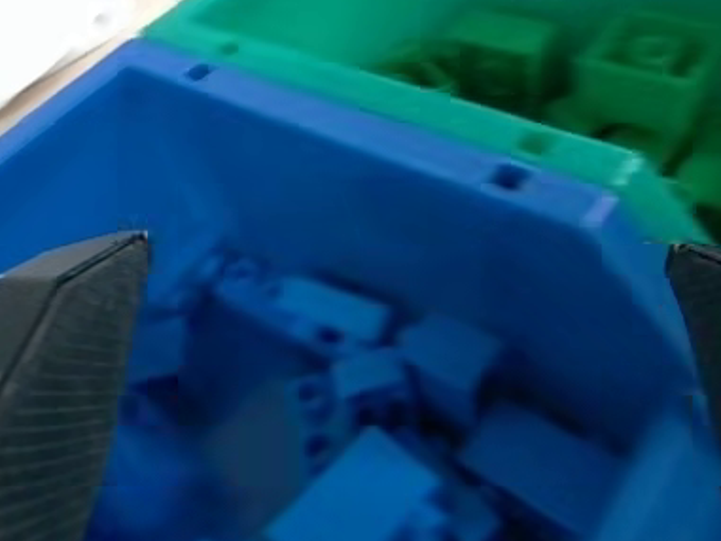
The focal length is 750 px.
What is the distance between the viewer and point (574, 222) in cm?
13.2

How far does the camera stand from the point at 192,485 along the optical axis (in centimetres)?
19.2

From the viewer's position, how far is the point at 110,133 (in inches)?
8.05

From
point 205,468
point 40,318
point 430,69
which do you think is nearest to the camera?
point 40,318

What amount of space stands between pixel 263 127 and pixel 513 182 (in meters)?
0.07

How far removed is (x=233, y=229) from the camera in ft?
0.74

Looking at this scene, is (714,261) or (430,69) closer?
(714,261)

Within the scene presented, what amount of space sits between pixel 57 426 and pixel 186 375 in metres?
0.15

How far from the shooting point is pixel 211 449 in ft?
0.65

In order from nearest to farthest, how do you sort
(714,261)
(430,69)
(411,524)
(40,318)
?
(40,318), (714,261), (411,524), (430,69)

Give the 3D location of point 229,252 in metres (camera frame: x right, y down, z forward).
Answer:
(-0.040, -0.006, 0.230)

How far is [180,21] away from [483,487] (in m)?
0.15

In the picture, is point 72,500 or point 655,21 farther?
point 655,21

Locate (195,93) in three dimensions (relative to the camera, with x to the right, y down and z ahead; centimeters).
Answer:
(-4.2, -4.5, 18.8)

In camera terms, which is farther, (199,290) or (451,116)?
(199,290)

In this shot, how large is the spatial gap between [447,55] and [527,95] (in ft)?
0.10

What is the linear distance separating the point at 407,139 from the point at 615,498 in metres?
0.08

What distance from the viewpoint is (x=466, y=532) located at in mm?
160

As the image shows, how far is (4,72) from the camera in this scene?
325mm

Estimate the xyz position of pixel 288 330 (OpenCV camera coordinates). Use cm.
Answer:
(-1.9, 1.6, 20.2)

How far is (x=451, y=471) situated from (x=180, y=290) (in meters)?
0.10

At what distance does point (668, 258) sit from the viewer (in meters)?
0.10

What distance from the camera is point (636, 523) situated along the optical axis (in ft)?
0.41
